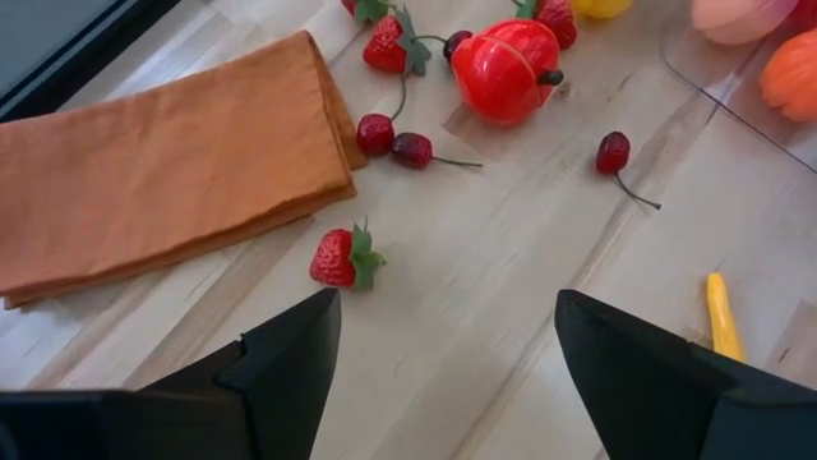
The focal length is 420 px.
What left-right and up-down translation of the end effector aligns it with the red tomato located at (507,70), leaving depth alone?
Right 40 mm, up 62 mm.
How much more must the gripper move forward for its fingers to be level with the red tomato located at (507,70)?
141 mm.
